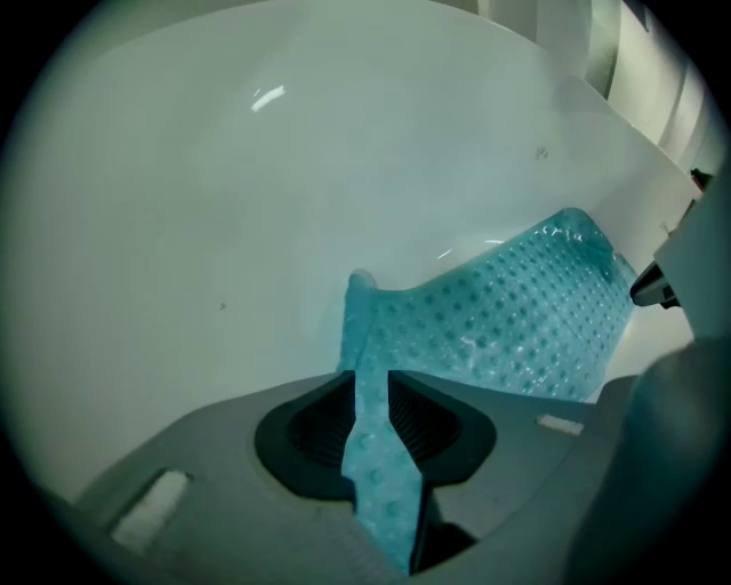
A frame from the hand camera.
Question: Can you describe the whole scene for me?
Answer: A gripper with black-tipped jaws reaches into a smooth, glossy white basin that looks like a bathtub. A translucent blue-green mat covered in raised bumps lies inside, with part of it between the jaws. Part of another device with a dark tip shows at the right side.

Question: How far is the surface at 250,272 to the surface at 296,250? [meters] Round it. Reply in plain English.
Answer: Estimated: 0.06 m.

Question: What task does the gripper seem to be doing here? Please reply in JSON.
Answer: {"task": "handling a bumpy blue-green mat in a smooth white basin"}

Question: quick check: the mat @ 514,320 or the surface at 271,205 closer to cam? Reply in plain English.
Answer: The surface at 271,205 is nearer.

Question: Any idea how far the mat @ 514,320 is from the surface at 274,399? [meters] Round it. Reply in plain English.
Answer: My estimate is 0.40 m.

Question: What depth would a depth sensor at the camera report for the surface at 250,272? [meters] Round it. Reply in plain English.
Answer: Maybe 0.18 m.

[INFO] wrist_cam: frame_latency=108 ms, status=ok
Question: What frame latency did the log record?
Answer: 108 ms

